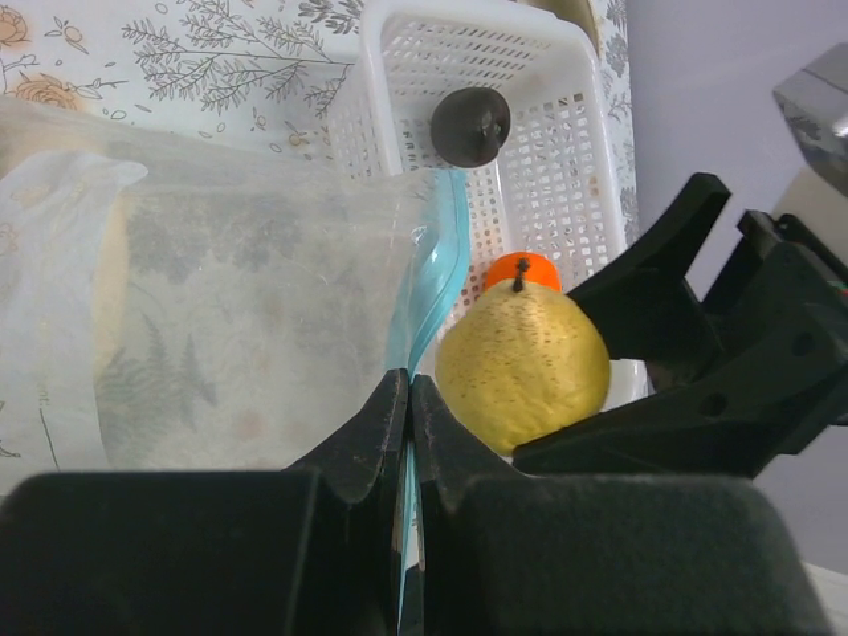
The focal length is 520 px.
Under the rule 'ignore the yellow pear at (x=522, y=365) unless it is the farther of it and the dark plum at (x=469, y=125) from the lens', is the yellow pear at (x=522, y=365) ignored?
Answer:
yes
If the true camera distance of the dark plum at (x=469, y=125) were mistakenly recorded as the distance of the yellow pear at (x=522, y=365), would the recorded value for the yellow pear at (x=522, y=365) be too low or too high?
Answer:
too high
